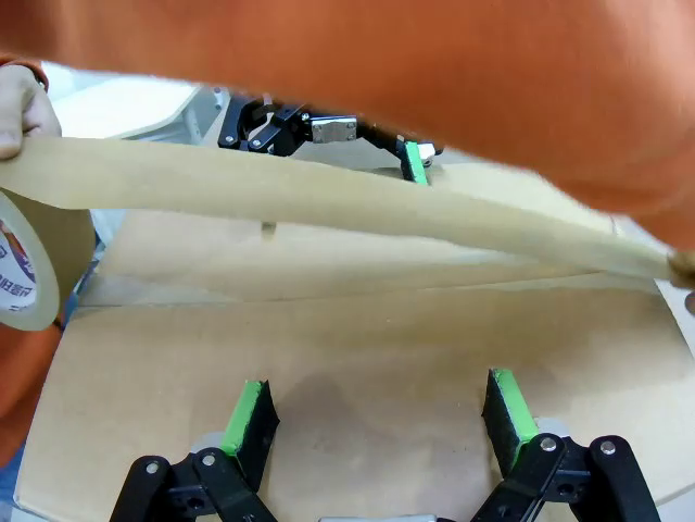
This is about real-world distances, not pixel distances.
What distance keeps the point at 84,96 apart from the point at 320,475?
1382mm

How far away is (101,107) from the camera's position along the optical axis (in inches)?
33.56

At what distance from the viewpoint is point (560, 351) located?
16.5cm

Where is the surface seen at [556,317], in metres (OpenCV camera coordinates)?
(0.106, 0.025, 0.180)

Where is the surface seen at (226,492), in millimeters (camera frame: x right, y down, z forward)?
(-30, 55, 83)

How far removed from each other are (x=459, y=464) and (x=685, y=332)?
0.157 m

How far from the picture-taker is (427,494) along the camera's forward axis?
0.423ft

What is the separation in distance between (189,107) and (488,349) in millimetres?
868

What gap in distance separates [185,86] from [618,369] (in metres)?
0.976

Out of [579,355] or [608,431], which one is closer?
[608,431]

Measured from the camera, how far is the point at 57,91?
1.199m

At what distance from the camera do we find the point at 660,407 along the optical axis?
0.445 ft

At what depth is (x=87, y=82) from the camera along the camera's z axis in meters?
1.250

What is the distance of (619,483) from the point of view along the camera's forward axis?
0.229 ft

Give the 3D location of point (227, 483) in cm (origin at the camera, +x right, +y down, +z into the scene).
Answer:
(-3.0, 5.4, 8.5)

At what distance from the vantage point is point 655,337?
16.1cm

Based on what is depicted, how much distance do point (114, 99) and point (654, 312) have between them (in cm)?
117.3

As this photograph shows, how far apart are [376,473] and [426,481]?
20 millimetres

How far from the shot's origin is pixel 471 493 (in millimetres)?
127
